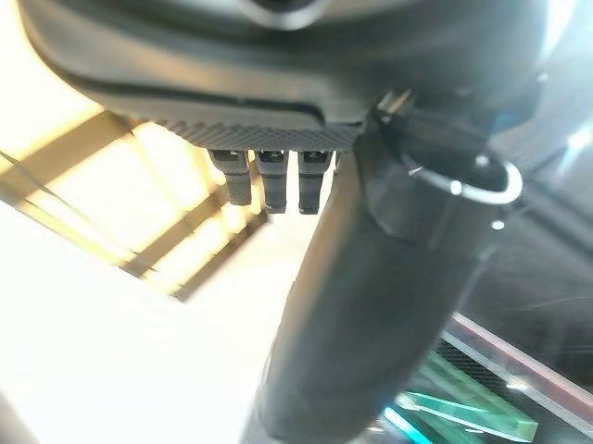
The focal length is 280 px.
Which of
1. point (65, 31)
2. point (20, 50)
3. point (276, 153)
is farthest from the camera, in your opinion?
point (20, 50)

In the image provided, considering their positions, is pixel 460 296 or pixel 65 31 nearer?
pixel 65 31

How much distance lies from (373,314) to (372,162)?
0.033 m

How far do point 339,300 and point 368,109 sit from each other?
0.041 m

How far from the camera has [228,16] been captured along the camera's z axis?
0.038 meters

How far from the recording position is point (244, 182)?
14.2 cm

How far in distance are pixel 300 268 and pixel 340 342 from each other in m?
0.021

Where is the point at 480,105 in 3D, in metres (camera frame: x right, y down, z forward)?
(0.030, -0.022, 0.048)

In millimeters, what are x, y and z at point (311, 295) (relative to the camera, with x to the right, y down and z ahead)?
(0, 15, 68)

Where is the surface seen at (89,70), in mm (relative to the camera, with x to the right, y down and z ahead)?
(-37, -28, 46)

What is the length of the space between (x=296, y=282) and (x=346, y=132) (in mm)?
40

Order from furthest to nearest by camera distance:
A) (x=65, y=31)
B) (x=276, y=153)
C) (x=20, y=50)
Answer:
(x=20, y=50)
(x=276, y=153)
(x=65, y=31)

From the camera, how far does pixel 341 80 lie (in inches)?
1.85

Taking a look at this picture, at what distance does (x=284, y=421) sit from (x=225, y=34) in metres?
0.099

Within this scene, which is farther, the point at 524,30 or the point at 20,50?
the point at 20,50

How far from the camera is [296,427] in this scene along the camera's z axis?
87mm

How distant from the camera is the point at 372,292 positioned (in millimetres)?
61

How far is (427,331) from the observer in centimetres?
6.6

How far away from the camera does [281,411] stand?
8.5 centimetres

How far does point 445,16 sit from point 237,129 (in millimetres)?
45

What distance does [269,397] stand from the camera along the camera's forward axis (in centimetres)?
8.7

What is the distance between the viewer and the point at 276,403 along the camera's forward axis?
3.35 inches
